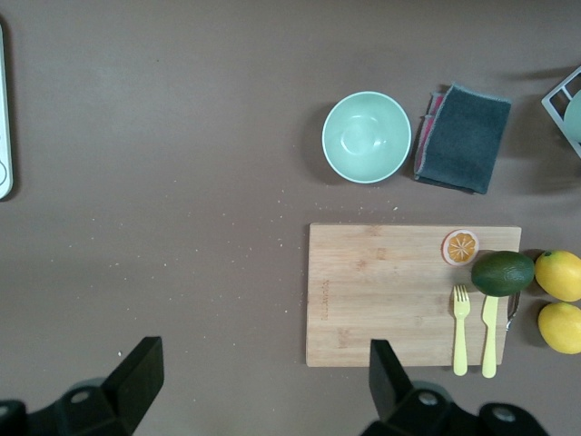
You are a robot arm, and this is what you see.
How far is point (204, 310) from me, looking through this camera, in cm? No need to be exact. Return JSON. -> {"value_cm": 56}
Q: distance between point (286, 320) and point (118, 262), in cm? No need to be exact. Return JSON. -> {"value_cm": 28}
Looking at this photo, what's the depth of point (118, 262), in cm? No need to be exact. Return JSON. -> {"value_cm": 54}
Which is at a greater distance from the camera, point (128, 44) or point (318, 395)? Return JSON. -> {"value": "point (318, 395)"}
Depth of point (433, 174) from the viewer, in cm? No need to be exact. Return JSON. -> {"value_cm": 51}
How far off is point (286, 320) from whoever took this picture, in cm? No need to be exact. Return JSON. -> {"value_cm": 57}
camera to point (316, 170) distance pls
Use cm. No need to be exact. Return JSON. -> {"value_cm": 52}
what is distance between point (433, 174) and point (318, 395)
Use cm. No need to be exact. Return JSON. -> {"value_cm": 41}
